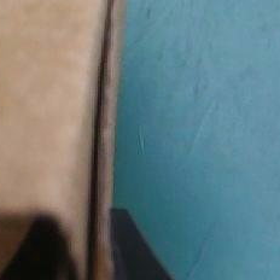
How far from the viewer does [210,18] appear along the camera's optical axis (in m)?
0.245

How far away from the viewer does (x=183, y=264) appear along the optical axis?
0.249 metres

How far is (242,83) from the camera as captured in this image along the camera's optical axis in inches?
9.69

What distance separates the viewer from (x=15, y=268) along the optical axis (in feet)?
0.310

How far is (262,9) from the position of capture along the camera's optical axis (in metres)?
0.245

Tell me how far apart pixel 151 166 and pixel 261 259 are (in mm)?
56

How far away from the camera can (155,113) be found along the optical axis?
247 millimetres

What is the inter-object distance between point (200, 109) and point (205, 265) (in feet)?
0.207

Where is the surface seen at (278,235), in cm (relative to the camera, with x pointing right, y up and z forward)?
(5.4, -3.8, 24.8)

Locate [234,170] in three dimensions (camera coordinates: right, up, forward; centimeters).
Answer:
(3.8, -1.2, 24.7)

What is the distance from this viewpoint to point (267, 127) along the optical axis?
0.809 ft

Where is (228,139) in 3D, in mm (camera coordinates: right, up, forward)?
(36, 0, 247)

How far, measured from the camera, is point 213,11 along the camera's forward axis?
245 millimetres

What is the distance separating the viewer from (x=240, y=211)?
248mm

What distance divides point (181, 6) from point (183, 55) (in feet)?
0.065

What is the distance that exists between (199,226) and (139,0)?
0.095 metres

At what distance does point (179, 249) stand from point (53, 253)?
0.154 metres

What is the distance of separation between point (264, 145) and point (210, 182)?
0.086 feet
